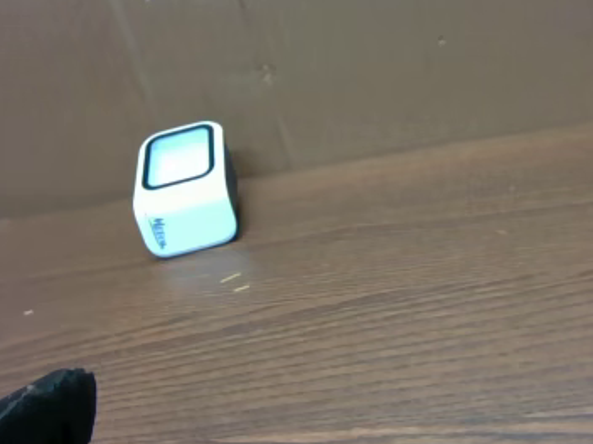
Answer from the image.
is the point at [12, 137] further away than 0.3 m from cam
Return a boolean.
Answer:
true
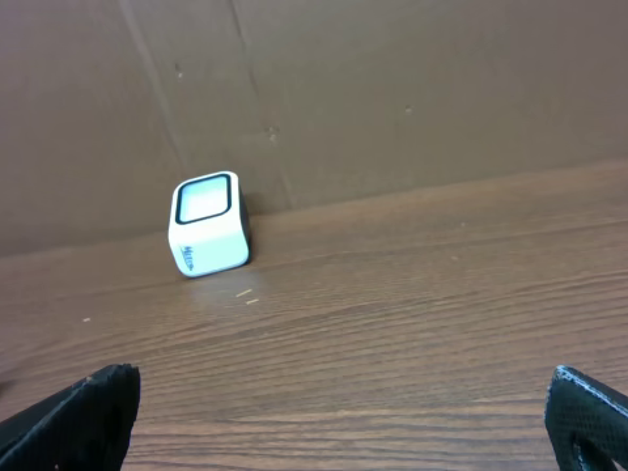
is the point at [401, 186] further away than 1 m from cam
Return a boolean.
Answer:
false
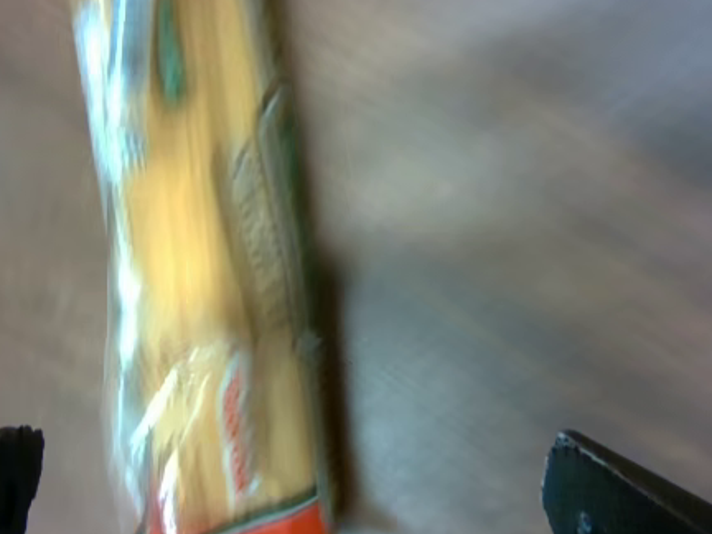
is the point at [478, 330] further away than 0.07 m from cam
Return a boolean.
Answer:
true
